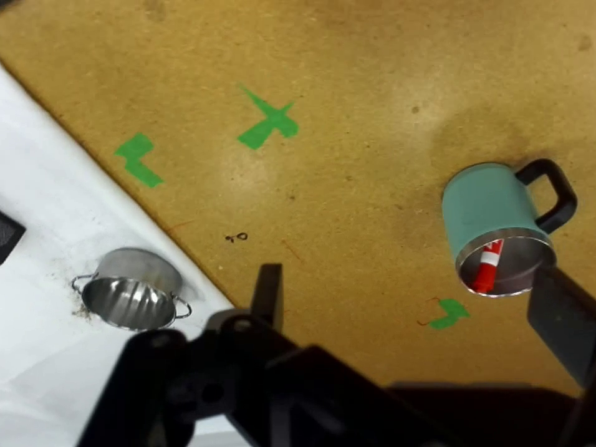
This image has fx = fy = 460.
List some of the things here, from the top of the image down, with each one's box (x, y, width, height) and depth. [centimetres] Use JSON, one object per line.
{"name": "teal mug", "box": [442, 159, 135, 138], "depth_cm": 44.1}
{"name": "red marker", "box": [472, 239, 32, 54], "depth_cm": 45.0}
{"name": "small metal pot", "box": [72, 248, 119, 83], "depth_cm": 63.2}

